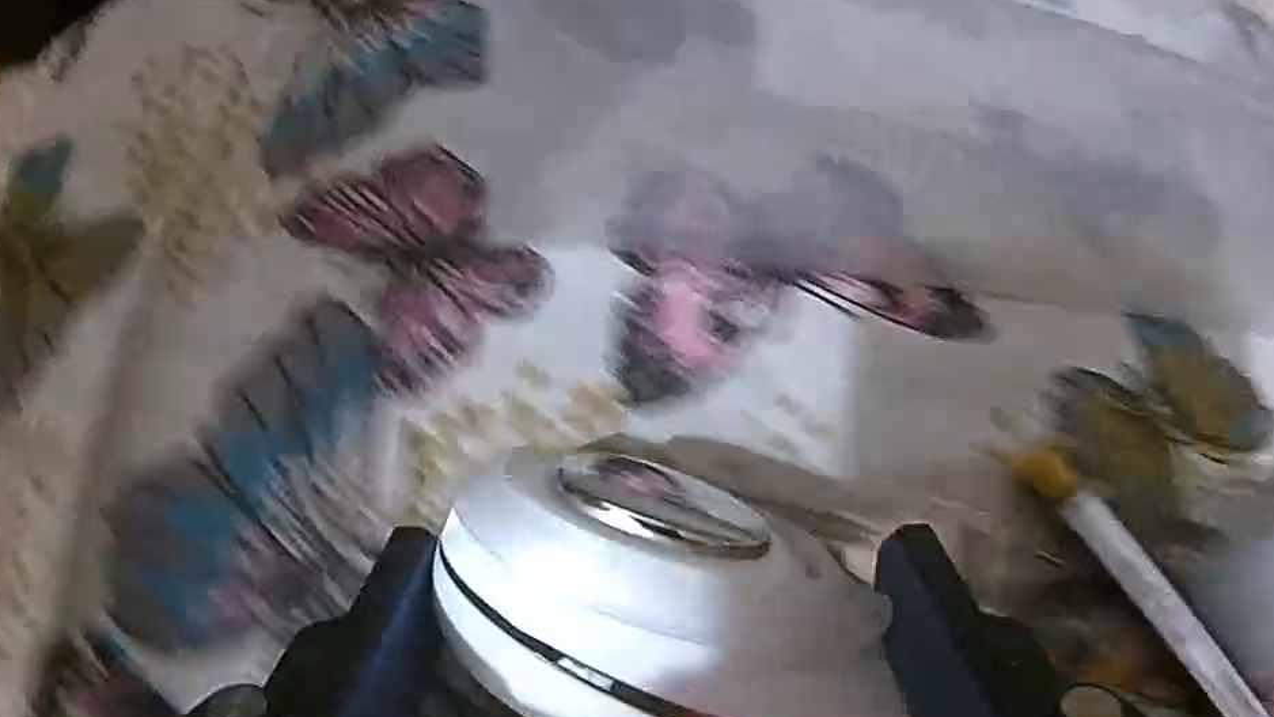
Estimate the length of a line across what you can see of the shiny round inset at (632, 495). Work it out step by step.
Real span ≈ 3.0 cm
Edges: (557, 470), (770, 541)
Span in pixels = √((770 − 557)² + (541 − 470)²) = 225 px
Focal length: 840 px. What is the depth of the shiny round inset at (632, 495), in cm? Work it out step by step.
Distance from the camera = focal length × real span ÷ span in pixels = 840 × 3.0 ÷ 225 = 11.2 cm
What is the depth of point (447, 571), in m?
0.104
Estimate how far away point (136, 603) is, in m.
0.111
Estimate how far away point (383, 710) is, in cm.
8.2
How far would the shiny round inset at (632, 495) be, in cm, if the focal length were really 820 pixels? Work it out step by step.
Distance from the camera = focal length × real span ÷ span in pixels = 820 × 3.0 ÷ 225 = 10.9 cm
